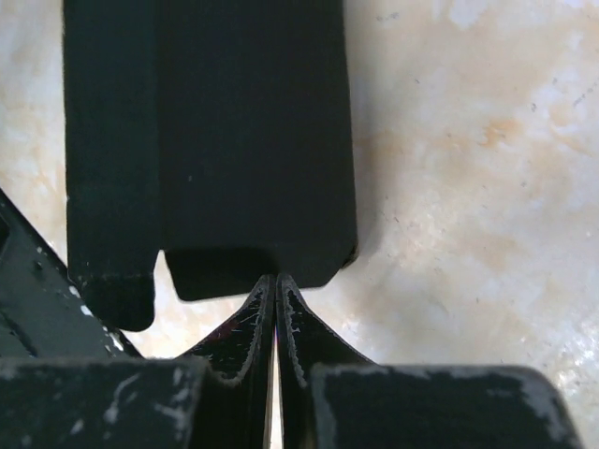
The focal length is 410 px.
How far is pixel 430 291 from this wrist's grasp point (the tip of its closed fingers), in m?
0.07

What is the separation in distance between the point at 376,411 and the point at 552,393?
0.01 m

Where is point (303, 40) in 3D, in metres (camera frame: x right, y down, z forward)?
(0.001, -0.070, 0.155)

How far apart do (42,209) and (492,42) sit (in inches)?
11.70

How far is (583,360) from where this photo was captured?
154 mm

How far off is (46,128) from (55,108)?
0.64 inches

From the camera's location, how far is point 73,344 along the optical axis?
0.26m

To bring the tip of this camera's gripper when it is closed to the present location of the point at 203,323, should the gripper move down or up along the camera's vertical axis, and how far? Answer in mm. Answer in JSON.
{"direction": "down", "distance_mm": 34}

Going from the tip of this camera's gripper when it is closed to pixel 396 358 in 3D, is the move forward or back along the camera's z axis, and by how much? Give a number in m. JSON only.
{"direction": "forward", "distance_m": 0.033}

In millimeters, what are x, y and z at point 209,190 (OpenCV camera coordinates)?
(-28, -11, 125)

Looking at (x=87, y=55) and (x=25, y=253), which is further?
(x=25, y=253)

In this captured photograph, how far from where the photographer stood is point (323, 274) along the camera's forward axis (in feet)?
0.54

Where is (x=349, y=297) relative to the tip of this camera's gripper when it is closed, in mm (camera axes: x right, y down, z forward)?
(32, 13, 42)

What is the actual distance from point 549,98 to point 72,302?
0.29 meters

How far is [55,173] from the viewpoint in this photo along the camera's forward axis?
27.9 centimetres

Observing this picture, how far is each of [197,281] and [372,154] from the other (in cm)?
10.0

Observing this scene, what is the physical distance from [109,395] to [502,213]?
0.17 m

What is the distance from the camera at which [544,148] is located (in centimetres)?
16.1

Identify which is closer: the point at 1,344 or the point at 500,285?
the point at 500,285

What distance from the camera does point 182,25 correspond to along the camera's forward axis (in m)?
0.13

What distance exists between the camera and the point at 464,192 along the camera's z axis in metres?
0.17

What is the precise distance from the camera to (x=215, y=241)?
126 mm

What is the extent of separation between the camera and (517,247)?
0.538 ft

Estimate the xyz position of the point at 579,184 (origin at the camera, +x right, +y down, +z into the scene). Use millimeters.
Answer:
(107, -15, 156)

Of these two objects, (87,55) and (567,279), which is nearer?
(87,55)

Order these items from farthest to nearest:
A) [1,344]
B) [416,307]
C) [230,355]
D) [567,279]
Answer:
[1,344]
[416,307]
[567,279]
[230,355]

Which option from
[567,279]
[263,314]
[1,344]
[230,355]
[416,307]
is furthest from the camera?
[1,344]
